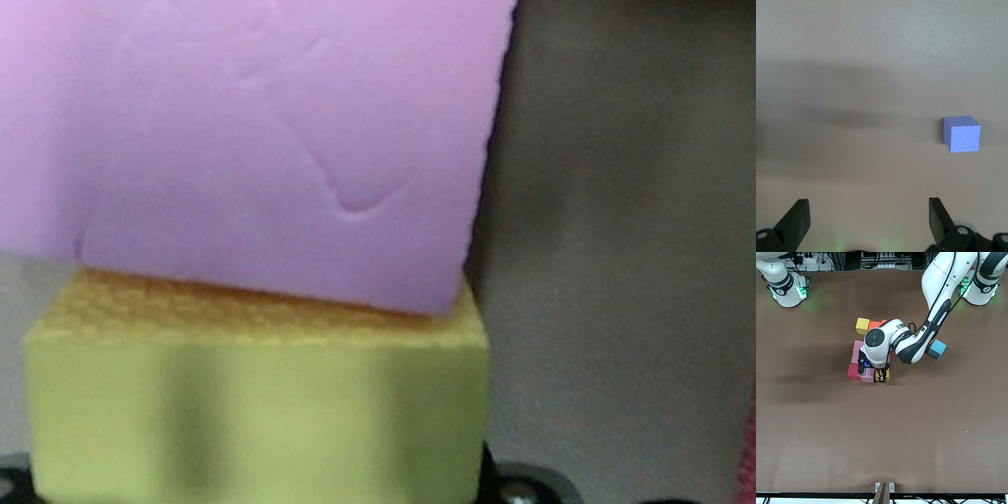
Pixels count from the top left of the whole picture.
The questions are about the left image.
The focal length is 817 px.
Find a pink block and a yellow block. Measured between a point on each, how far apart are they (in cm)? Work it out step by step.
Pink block: pixel (250, 51), depth ~ 9.6 cm
Yellow block: pixel (257, 450), depth ~ 10.6 cm
Difference across the image ~ 5.1 cm
Depth difference = 10.6 - 9.6 = 1.0 cm
Distance = sqrt(difference across the image**2 + depth difference**2) = sqrt(5.1**2 + 1.0**2) = 5.2 cm
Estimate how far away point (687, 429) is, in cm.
17.0
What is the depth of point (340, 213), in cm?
9.9
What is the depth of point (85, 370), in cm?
10.4
